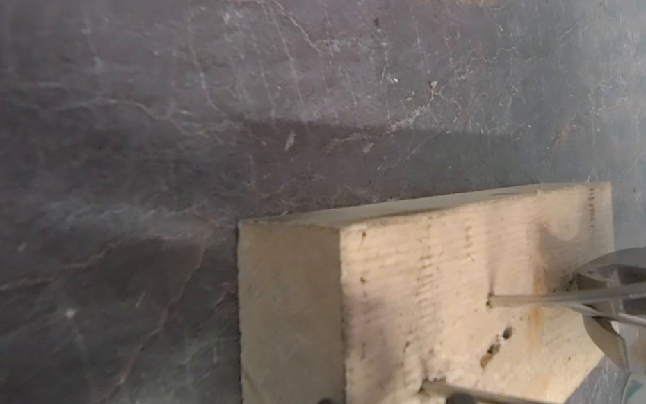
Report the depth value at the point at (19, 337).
Approximately 3.8 inches
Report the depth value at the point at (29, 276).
Approximately 3.9 inches
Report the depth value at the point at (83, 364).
Approximately 4.1 inches
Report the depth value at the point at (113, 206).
Approximately 4.2 inches
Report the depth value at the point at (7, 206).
Approximately 3.8 inches
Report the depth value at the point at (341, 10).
Approximately 5.9 inches
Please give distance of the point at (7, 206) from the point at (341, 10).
Approximately 4.1 inches
